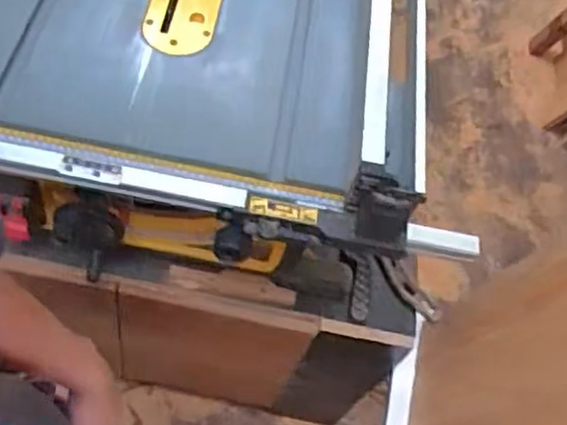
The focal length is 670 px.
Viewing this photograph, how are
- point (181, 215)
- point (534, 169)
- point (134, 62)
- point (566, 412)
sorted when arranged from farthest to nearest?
point (534, 169) > point (181, 215) > point (134, 62) > point (566, 412)

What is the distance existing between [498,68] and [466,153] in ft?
1.603

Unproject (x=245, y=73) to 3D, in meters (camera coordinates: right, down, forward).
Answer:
(-0.056, -0.203, 0.963)

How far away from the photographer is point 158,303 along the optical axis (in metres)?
1.114

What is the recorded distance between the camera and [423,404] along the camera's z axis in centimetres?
113.4

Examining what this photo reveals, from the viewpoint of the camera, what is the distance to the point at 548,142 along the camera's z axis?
2223mm

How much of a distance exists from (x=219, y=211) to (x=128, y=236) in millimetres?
287

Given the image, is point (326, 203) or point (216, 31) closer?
point (326, 203)

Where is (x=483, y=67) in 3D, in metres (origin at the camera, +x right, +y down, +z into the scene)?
(0.739, -0.541, 2.485)

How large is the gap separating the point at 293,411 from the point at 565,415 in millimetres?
888

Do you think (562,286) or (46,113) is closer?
(562,286)

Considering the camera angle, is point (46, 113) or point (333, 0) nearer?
point (46, 113)

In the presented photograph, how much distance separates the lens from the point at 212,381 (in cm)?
146.2

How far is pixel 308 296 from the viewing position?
111.3 centimetres

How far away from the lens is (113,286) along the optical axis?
3.523 feet

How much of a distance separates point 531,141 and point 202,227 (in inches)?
61.75

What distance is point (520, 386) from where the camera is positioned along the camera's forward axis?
2.951 feet

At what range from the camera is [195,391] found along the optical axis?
152.7cm

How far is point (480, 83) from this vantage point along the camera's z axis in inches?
96.47

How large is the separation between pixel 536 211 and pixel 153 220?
1.373 metres

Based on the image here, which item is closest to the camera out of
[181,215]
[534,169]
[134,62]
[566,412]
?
[566,412]

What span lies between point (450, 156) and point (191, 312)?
4.309 feet

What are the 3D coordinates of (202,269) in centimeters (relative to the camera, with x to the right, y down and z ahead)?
(-13.0, 9.0, 108.6)
